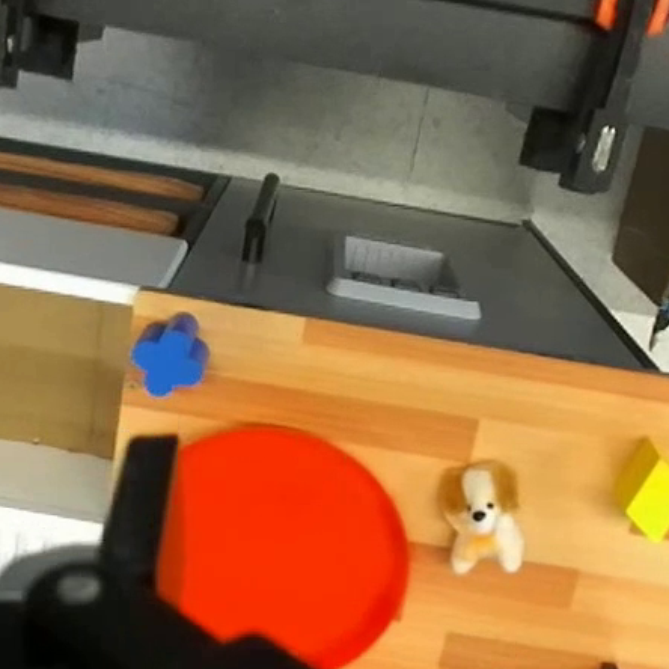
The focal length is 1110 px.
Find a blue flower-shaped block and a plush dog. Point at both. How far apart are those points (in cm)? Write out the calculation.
Blue flower-shaped block: at (171, 356), depth: about 64.8 cm
Plush dog: at (482, 514), depth: about 66.9 cm
Gap across the image: about 21.0 cm
Depth gap = 66.9 - 64.8 = 2.1 cm
Straight-line distance = sqrt(gap across the image^2 + depth gap^2) = sqrt(21.0^2 + 2.1^2) = 21.1 cm
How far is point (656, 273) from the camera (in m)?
1.028
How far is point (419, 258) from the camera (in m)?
0.953
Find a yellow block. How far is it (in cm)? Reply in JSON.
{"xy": [653, 493], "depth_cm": 64.7}
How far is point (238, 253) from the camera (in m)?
0.895
